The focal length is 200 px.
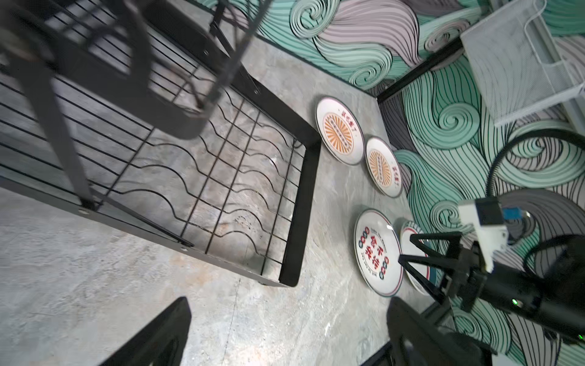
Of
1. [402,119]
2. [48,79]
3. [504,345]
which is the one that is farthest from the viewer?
[402,119]

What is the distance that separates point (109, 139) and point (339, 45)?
0.634 metres

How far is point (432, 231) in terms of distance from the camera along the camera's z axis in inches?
29.05

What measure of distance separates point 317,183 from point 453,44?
67.2 cm

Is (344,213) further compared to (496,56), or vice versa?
(496,56)

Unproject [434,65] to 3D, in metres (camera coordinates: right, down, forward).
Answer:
(0.517, -0.406, 0.726)

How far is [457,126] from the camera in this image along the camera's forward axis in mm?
684

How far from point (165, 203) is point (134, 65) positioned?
251mm

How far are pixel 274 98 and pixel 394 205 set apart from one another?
1.701ft

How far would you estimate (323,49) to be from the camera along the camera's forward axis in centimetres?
62.8

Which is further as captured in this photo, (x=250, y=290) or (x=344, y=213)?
(x=344, y=213)

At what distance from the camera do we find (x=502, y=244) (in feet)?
0.903

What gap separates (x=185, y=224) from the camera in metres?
0.280

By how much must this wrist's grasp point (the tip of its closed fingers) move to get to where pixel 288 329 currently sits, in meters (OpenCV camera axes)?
(0.002, 0.165, 0.242)

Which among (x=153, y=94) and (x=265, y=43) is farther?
(x=265, y=43)

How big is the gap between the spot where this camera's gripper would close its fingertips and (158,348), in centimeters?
5.0

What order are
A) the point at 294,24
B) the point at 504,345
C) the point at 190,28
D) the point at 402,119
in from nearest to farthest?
the point at 190,28, the point at 294,24, the point at 504,345, the point at 402,119

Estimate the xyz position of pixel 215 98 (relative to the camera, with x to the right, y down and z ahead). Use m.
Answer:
(-0.031, -0.035, 0.086)

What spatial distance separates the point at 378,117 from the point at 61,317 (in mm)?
898

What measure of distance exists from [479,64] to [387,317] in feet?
2.610

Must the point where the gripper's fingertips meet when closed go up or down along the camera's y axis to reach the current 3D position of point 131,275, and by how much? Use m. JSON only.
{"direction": "down", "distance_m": 0.045}

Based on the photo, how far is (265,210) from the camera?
14.46 inches

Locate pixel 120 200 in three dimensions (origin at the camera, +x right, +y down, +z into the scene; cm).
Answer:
(-20.7, 1.4, 25.2)

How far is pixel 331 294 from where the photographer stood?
41.0 centimetres

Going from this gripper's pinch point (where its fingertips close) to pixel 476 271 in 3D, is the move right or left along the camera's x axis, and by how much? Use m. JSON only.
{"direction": "right", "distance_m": 0.255}

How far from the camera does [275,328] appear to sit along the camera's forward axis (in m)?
0.324

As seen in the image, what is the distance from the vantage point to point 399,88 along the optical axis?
0.813 m
